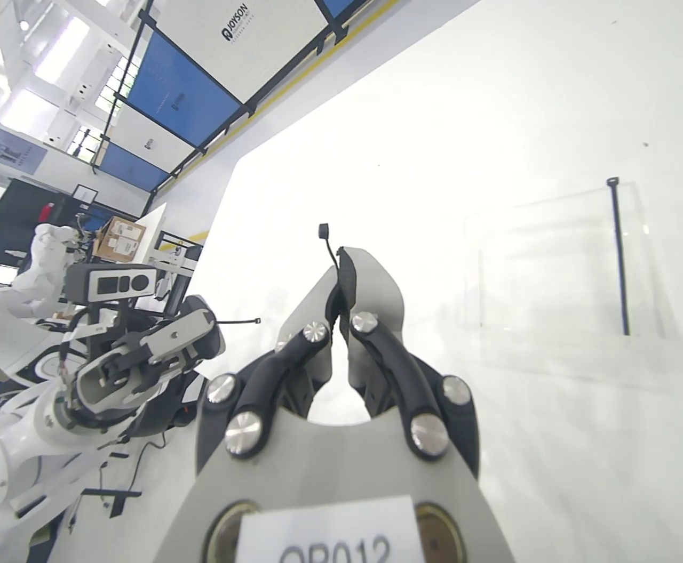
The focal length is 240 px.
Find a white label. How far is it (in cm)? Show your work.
Position in the image: (378, 530)
Edges: (240, 529), (417, 529)
Apparent span = 417 − 240 = 177 px
Actual span ≈ 3.3 cm
Distance = focal length × actual span / apparent span = 240 × 3.3 / 177 = 4.5 cm
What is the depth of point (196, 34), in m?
2.024
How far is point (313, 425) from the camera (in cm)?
6.1
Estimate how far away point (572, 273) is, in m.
0.176
